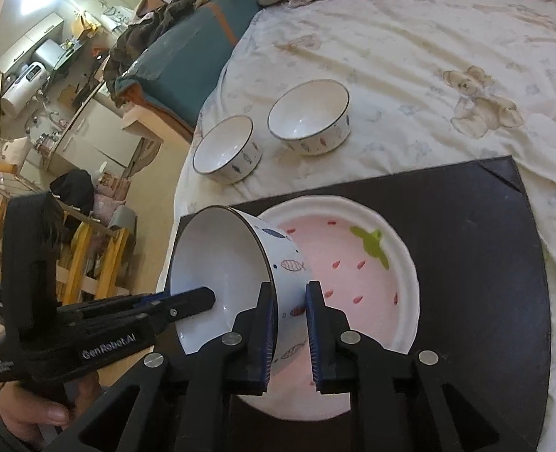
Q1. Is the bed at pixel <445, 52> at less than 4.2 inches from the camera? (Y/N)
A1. N

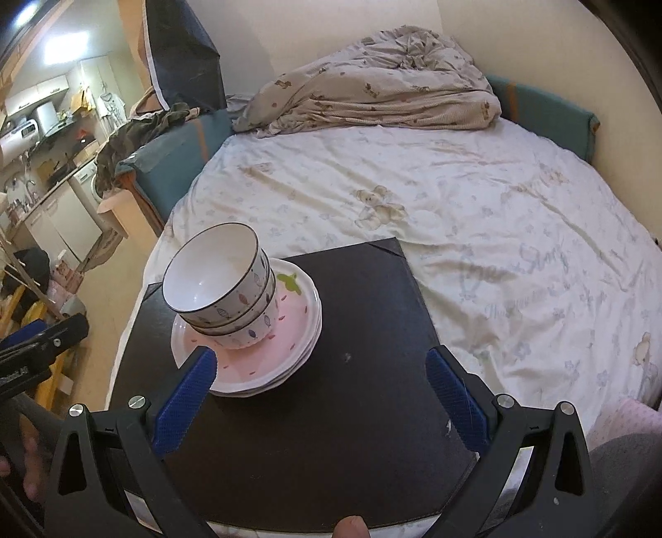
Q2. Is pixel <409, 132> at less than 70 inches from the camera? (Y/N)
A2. Y

